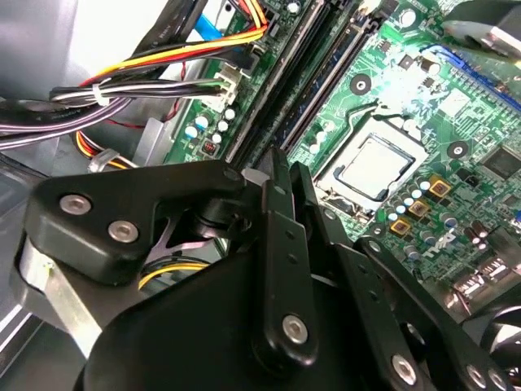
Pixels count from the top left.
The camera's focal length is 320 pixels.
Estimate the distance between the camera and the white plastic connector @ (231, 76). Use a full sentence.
Measured from the camera, the white plastic connector @ (231, 76) is 17.2 centimeters away.
